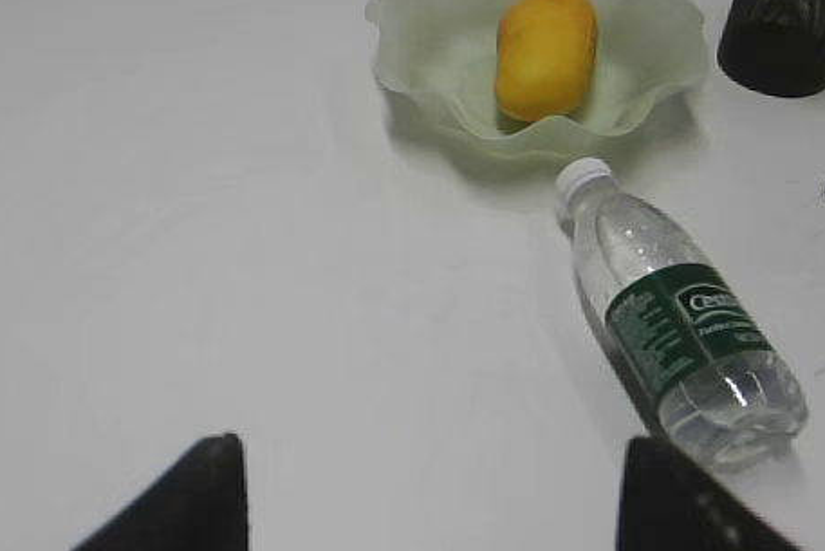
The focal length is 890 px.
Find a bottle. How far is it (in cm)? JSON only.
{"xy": [681, 322], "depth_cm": 38.8}
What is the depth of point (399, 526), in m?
0.376
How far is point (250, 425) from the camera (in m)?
0.409
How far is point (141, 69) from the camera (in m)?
0.597
